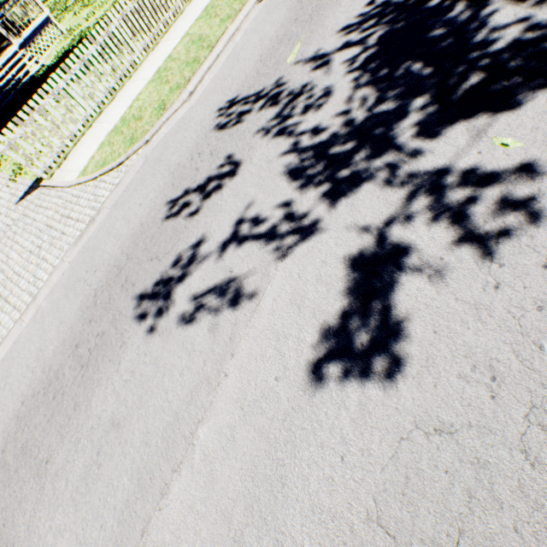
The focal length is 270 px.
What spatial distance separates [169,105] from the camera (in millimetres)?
6562

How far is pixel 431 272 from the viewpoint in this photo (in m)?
2.86

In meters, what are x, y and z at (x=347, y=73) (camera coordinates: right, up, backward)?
(1.27, 3.44, -4.71)

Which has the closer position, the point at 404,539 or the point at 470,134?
the point at 404,539

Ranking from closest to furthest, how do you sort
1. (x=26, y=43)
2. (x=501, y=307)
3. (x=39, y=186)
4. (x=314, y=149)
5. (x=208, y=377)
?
1. (x=501, y=307)
2. (x=208, y=377)
3. (x=314, y=149)
4. (x=39, y=186)
5. (x=26, y=43)

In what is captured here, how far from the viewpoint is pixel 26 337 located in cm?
498

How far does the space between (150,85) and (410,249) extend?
8.22m

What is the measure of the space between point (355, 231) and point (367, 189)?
25.4 inches

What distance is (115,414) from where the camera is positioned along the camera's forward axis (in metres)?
3.58

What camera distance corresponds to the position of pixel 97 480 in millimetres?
3289

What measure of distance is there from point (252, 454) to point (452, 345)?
221cm

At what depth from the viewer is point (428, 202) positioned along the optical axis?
10.5 feet

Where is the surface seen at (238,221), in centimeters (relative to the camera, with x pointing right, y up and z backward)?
(-55, 80, -421)

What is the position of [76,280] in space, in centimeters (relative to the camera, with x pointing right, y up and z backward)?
(-369, -14, -512)

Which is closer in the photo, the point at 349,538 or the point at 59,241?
the point at 349,538

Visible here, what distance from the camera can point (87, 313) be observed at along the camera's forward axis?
4.62m

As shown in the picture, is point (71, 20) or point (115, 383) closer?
point (115, 383)

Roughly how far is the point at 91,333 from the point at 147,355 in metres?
1.32

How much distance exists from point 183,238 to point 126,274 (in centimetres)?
119

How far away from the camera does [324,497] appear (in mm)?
2412

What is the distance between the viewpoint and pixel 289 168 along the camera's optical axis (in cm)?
427

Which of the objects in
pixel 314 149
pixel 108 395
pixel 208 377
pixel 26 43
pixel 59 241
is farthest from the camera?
pixel 26 43

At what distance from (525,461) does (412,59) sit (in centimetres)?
525
